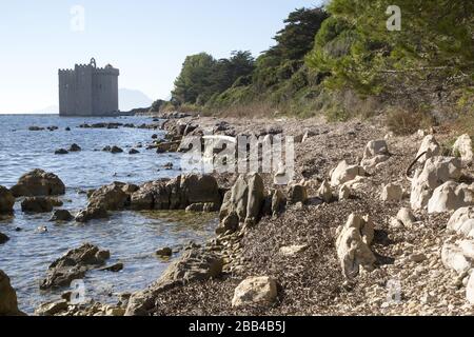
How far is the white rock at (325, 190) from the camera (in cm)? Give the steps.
Endpoints: (325, 179), (325, 201)
Actual size ~ 39.4 cm
Size in the image = 201 - 179 = 22 px
Focal length ~ 570 px
Distance from the camera = focal length * actual size / size in the image = 570 * 39.4 / 22 = 1020.8 cm
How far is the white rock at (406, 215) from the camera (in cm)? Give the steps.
Endpoints: (399, 209), (413, 224)
Actual size ~ 26.9 cm
Size in the image = sqrt((413 - 399)**2 + (224 - 209)**2) = 21 px
Distance from the camera = focal length * actual size / size in the image = 570 * 26.9 / 21 = 730.1 cm
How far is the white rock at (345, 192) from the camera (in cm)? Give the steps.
Endpoints: (343, 184), (343, 200)
Actual size ~ 27.9 cm
Size in the image = 200 - 184 = 16 px
Distance from the camera = focal length * actual size / size in the image = 570 * 27.9 / 16 = 993.9 cm
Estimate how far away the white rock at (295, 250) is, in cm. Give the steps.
Endpoints: (279, 251), (307, 247)
Actual size ~ 40.4 cm
Size in the image = sqrt((307 - 279)**2 + (251 - 247)**2) = 28 px
Distance from the camera = focal length * actual size / size in the image = 570 * 40.4 / 28 = 822.4 cm
